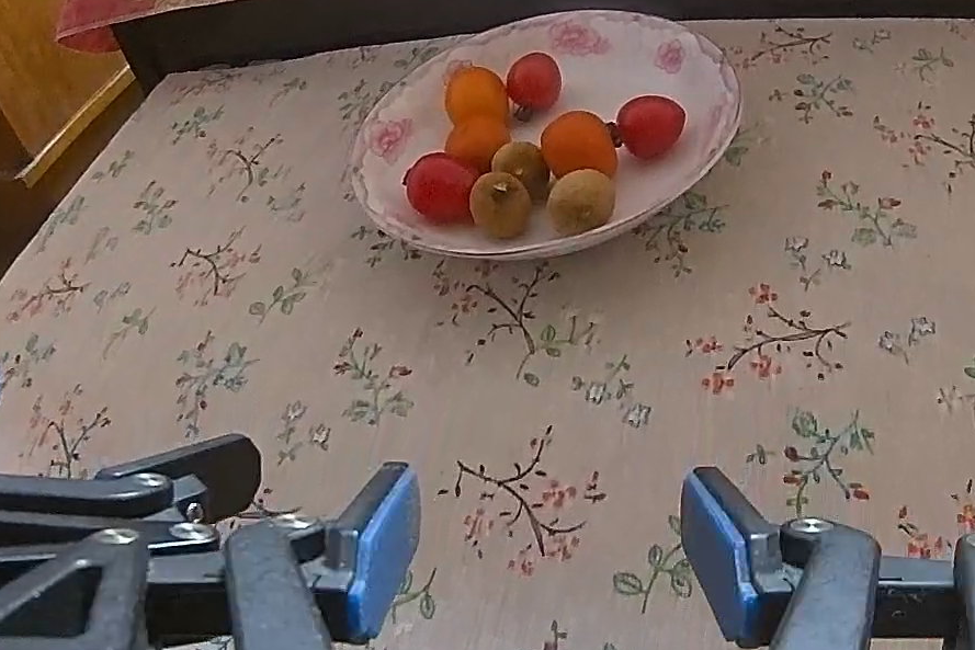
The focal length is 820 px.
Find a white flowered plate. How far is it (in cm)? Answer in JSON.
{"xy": [610, 55], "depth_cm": 41.6}
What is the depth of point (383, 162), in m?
0.384
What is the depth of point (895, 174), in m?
0.335
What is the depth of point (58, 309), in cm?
39.7
